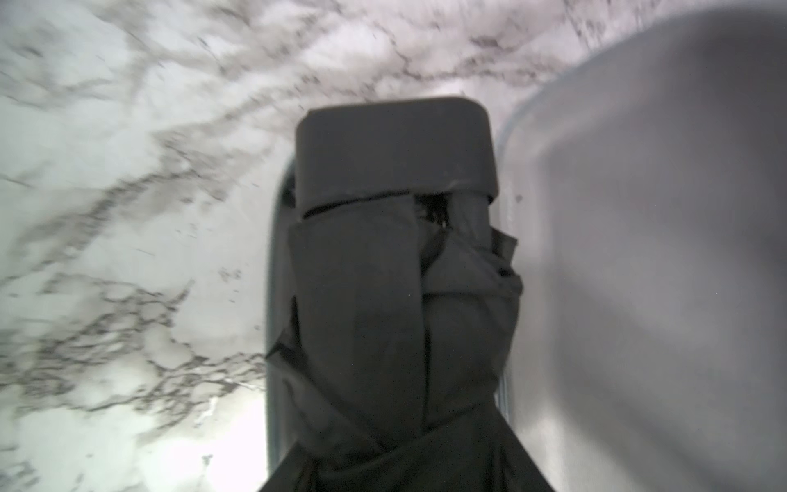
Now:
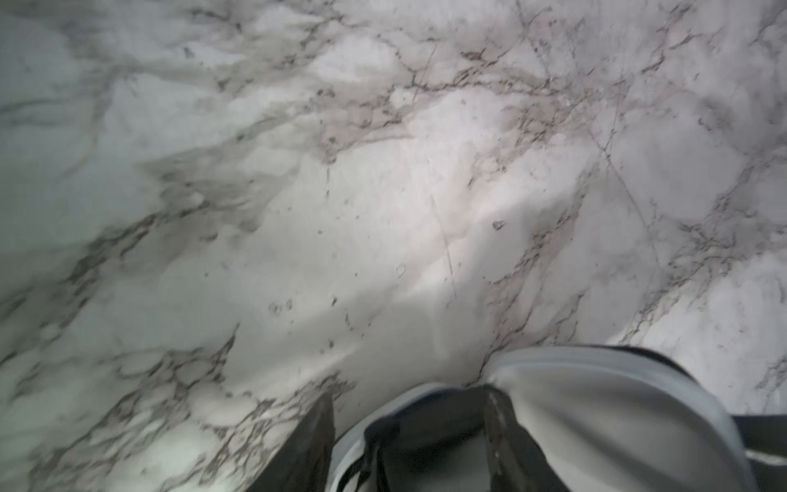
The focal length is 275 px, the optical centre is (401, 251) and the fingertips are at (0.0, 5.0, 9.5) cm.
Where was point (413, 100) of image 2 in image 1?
[401, 89]
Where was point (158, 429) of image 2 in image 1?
[118, 350]
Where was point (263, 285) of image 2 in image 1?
[219, 251]
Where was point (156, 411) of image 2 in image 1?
[121, 335]
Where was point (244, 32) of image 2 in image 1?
[251, 25]
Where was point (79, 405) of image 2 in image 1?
[75, 312]
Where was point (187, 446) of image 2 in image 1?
[134, 372]
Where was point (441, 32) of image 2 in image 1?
[449, 17]
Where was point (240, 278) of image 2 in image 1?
[203, 241]
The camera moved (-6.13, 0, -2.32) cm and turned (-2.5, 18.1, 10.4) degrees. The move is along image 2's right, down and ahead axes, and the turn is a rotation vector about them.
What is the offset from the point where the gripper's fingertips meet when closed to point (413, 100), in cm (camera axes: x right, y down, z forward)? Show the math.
Match in image 1: (401, 89)
Lens distortion: small
Corrected for the turn = (401, 89) rotated by (2.5, -18.1, -10.4) degrees = (276, 71)
Parallax in x = 276 − 413 = -137 px
Pixels from centre = 276 − 401 = -125 px
Depth = (focal length × move right − pixels from centre × move ahead) ÷ parallax = (275 × (-6.13) − (-125) × (-2.32)) ÷ (-137) = (-1685.75 − 290) ÷ (-137) = -1975.75 ÷ (-137) = 14.4 cm
Right of the camera ≈ 0.6 cm
Down from the camera ≈ -7.3 cm
Offset = (right, down, depth) − fingertips = (0.6, -7.3, 14.4) − (0.0, 5.0, 9.5) = (0.6, -12.3, 4.9) cm
Between the fingers? no
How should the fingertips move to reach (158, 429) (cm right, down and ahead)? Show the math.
Match in image 1: (118, 350)
Lens distortion: small
Corrected for the turn = (118, 350) rotated by (2.5, -18.1, -10.4) degrees = (-103, 471)
Parallax in x = -103 − 158 = -261 px
Pixels from centre = -103 − 401 = -504 px
Depth = (focal length × move right − pixels from centre × move ahead) ÷ parallax = (275 × (-6.13) − (-504) × (-2.32)) ÷ (-261) = (-1685.75 − 1169.28) ÷ (-261) = -2855.03 ÷ (-261) = 10.9 cm
Right of the camera ≈ -9.7 cm
Down from the camera ≈ 6.6 cm
Offset = (right, down, depth) − fingertips = (-9.7, 6.6, 10.9) − (0.0, 5.0, 9.5) = (-9.7, 1.6, 1.4) cm
Between the fingers? no
